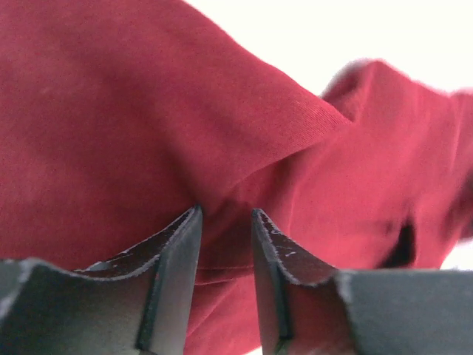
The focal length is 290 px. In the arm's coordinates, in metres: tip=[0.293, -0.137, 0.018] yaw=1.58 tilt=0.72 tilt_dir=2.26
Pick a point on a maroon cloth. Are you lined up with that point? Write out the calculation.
Maroon cloth: at (138, 116)
Spot straight below the gripper: (219, 209)
Gap right in the picture ≈ -0.033 m
Gap up in the picture ≈ 0.051 m
Picture right, in the arm's axes = (cos(yaw), sin(yaw)) = (cos(1.58), sin(1.58)) = (-0.009, 1.000)
Picture up, in the arm's axes = (-sin(yaw), cos(yaw)) = (-1.000, -0.009)
Move = gap right × picture right + gap up × picture up = -0.033 × (-0.009, 1.000) + 0.051 × (-1.000, -0.009) = (-0.051, -0.033) m
New position = tip + move = (0.293, -0.137) + (-0.051, -0.033) = (0.242, -0.170) m
Distance to move = √((-0.051)² + (-0.033)²) = 0.061 m
Lined up (within 0.02 m)? 0.061 ≥ 0.02, so no
